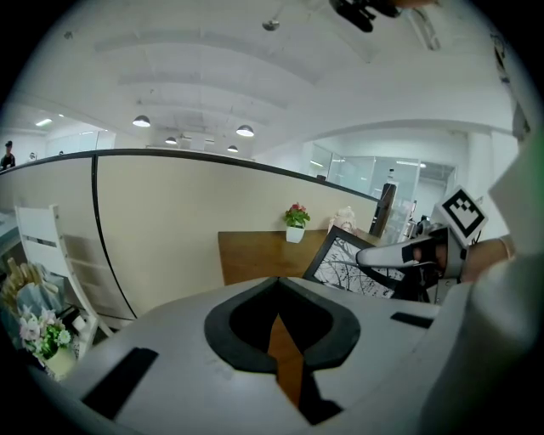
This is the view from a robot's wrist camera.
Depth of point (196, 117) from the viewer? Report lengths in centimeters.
366.2 cm from the camera.
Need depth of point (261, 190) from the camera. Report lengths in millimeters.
I'd say 498 mm.
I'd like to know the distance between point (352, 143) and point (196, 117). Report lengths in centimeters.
I'd say 542.1 cm.
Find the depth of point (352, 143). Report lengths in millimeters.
Roughly 3108 mm.
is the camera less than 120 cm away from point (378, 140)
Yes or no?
No
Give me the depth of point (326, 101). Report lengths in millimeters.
Maybe 2121 mm.
